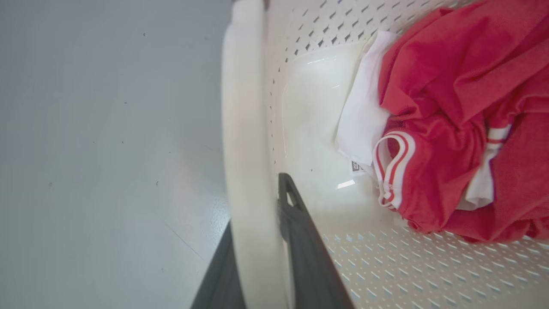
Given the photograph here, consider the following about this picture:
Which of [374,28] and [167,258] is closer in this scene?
[374,28]

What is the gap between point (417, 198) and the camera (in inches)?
7.18

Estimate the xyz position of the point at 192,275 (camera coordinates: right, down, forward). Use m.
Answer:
(-0.087, 0.137, 0.223)

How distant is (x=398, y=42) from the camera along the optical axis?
0.175 meters

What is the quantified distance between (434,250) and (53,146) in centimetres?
36.5

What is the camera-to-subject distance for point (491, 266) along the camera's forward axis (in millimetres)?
154

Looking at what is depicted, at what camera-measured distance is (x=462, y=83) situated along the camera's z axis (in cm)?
15.2

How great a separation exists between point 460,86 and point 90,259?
14.70 inches

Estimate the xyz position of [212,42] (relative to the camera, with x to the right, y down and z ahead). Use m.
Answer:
(-0.055, -0.096, 0.190)

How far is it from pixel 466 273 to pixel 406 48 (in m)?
0.183

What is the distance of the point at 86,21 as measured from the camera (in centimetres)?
17.7

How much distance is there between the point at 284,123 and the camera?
7.72 inches

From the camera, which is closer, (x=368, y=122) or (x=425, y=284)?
(x=425, y=284)

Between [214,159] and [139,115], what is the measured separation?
3.15 inches

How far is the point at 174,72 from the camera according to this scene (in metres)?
0.191

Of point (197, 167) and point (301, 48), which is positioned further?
point (197, 167)

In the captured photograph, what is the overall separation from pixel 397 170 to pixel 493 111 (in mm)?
80

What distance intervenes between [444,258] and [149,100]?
11.56 inches

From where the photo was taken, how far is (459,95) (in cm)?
15.0

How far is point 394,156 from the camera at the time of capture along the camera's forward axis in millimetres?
190

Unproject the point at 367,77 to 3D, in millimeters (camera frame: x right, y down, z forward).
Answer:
(87, -65, 192)
